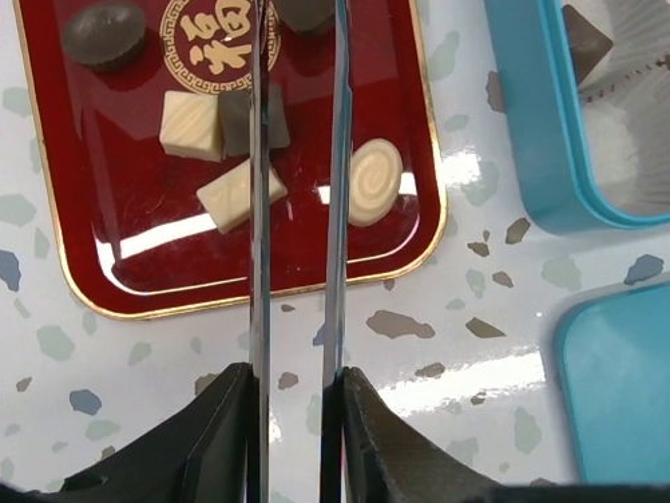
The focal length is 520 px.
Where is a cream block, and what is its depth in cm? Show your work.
Position in the image: (189, 133)
Endpoints: (189, 157), (196, 93)
Size in pixels = √((196 − 189)² + (157 − 93)²) = 64 px
Actual size ≈ 2.7 cm
Depth = focal length × actual size ÷ size in pixels = 520 × 2.7 ÷ 64 = 21.9 cm
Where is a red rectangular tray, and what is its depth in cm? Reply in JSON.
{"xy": [123, 195], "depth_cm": 24.0}
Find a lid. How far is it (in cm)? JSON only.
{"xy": [650, 359], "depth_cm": 23.7}
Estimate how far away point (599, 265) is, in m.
0.238
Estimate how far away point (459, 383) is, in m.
0.242
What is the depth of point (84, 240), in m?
0.235
